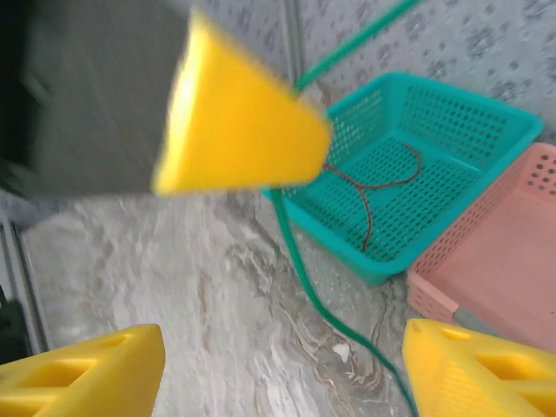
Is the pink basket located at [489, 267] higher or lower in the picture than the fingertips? In the picture, the pink basket located at [489, 267] appears higher than the fingertips.
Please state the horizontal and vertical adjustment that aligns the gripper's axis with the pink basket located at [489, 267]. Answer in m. In the gripper frame, pointing the fingers straight at the pink basket located at [489, 267] calls for a shift of 0.272 m to the right and 0.181 m down.
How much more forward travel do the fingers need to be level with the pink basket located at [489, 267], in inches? Around 11.4 in to go.
